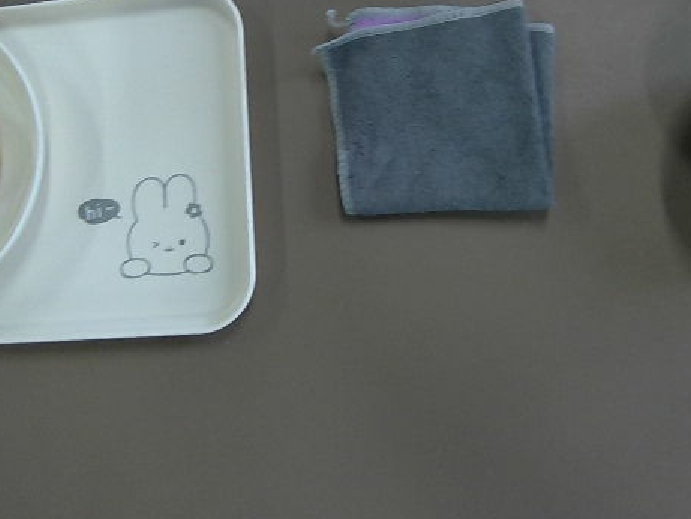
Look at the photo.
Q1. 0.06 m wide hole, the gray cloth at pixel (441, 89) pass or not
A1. no

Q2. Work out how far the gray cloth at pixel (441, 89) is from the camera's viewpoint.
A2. 41.9 cm

